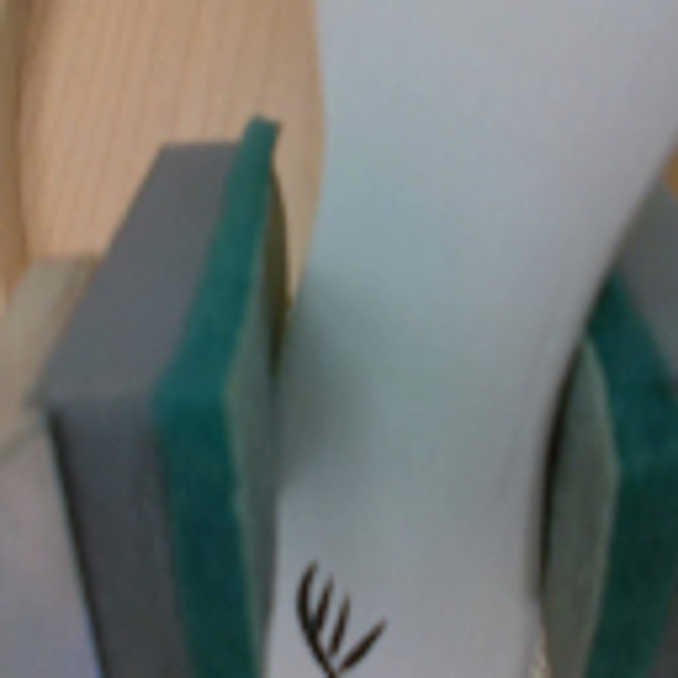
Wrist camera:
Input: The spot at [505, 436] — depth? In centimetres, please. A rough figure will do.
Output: 7
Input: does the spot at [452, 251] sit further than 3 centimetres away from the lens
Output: yes
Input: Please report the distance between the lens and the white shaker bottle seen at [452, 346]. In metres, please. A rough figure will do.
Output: 0.06
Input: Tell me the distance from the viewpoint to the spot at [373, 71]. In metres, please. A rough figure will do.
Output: 0.06
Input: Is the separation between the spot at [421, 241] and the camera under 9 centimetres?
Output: yes
